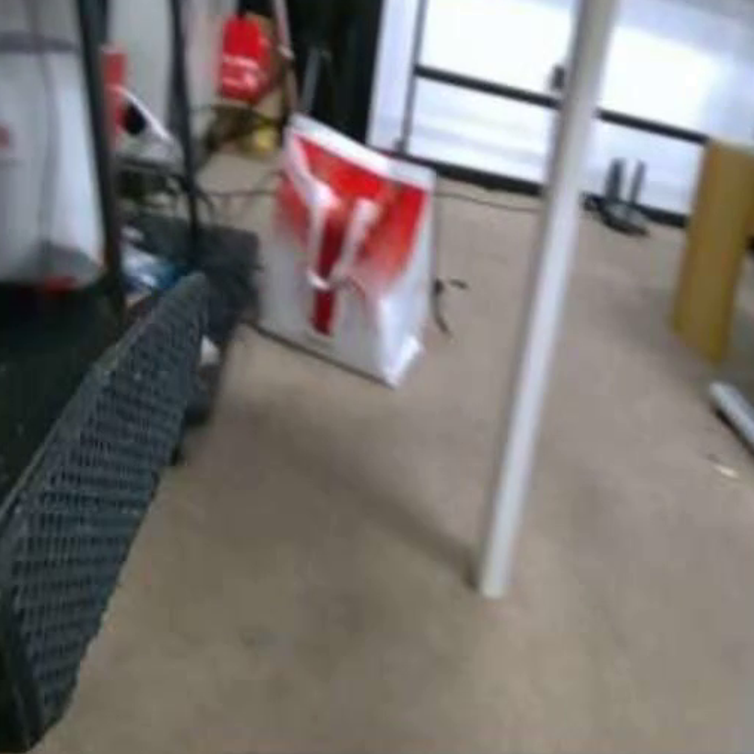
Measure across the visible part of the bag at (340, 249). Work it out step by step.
Actual size ≈ 31.0 cm
Opposite edges: (269, 236), (431, 267)
Size in pixels = √((431 − 269)² + (267 − 236)²) = 165 px
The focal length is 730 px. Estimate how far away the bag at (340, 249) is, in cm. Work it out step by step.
Depth = focal length × actual size ÷ size in pixels = 730 × 31.0 ÷ 165 = 137.2 cm
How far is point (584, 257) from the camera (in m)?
2.42
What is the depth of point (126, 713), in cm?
67.0
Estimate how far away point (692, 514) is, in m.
1.21
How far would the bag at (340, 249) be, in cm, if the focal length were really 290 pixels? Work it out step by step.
Depth = focal length × actual size ÷ size in pixels = 290 × 31.0 ÷ 165 = 54.5 cm
